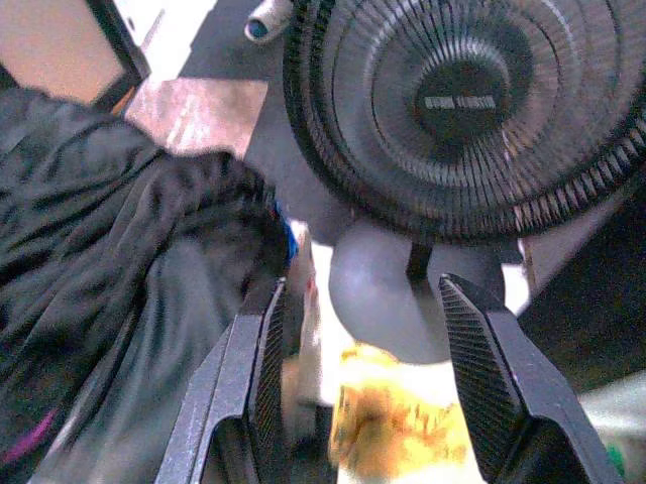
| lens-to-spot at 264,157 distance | 90 cm. |
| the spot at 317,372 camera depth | 69 cm. |
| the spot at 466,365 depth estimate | 10 cm. |
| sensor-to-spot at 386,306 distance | 74 cm. |
